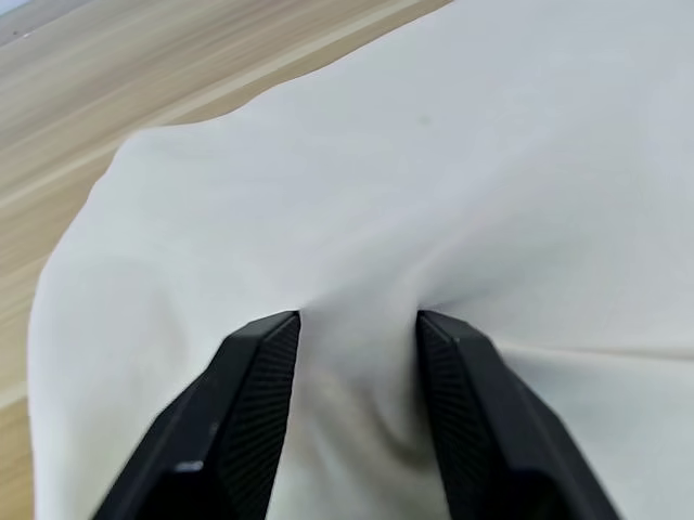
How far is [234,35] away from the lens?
22.0 centimetres

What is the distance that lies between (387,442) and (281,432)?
27mm

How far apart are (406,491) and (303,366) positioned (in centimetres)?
4.1

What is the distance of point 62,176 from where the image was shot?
181 millimetres

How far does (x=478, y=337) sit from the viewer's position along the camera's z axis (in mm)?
71

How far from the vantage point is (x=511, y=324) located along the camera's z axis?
0.306 ft

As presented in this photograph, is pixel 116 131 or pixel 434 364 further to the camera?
pixel 116 131

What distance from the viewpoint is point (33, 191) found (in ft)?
0.59

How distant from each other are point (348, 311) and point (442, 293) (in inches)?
1.10

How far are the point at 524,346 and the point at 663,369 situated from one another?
3.6 centimetres

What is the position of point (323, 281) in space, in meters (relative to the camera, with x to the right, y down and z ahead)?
(-0.009, 0.000, 0.100)

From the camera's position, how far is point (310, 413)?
0.09 metres

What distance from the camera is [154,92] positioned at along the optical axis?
0.21 m

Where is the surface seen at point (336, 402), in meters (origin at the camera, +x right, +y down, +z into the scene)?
(-0.004, 0.033, 0.090)

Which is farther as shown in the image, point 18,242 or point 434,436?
point 18,242

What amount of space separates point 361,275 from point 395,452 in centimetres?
4.8

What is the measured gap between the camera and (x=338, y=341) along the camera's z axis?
0.09 m

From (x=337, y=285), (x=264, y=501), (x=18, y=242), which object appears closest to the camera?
(x=264, y=501)

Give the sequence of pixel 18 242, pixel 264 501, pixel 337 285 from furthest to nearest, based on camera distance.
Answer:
pixel 18 242, pixel 337 285, pixel 264 501

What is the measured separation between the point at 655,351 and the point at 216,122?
19.2 cm

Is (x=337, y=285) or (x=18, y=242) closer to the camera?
(x=337, y=285)

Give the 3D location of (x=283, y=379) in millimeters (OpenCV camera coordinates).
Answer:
(-17, 24, 79)

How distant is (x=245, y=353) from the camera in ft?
0.22
